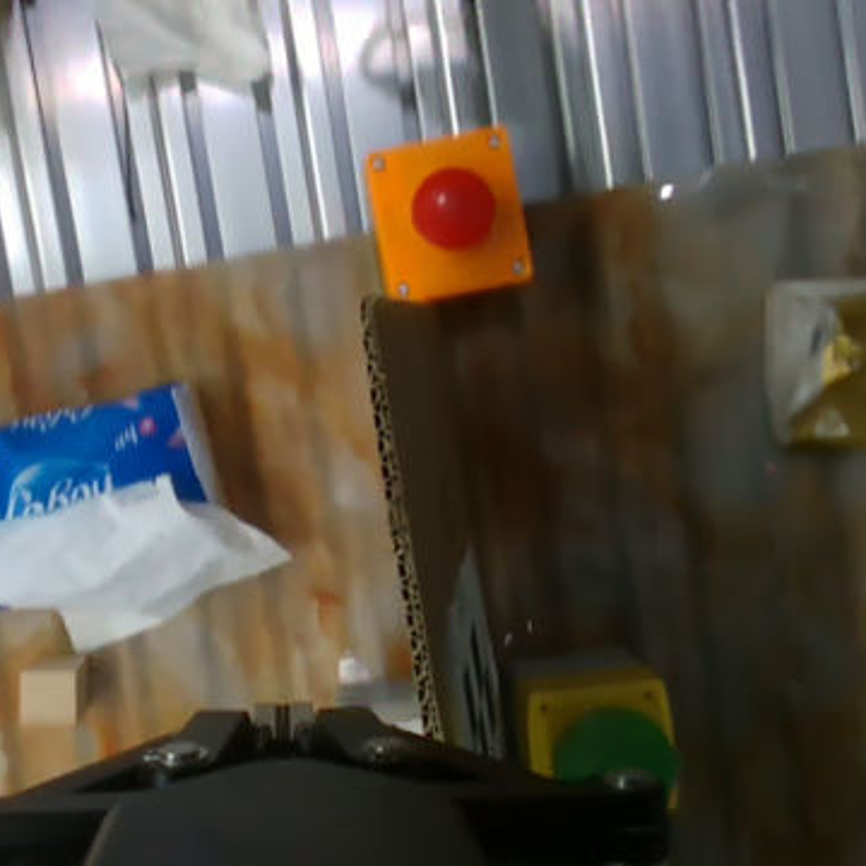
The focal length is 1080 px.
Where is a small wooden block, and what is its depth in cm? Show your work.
Pixel: (51, 684)
Endpoints: (20, 691), (85, 691)
Size in the image = 85 − 20 = 65 px
Physical size ≈ 3.5 cm
Distance = focal length × physical size / size in the image = 1080 × 3.5 / 65 = 58.2 cm
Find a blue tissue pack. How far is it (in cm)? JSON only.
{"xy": [20, 470], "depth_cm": 56.4}
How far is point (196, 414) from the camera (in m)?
0.586
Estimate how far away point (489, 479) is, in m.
0.611
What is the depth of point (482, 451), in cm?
60.9
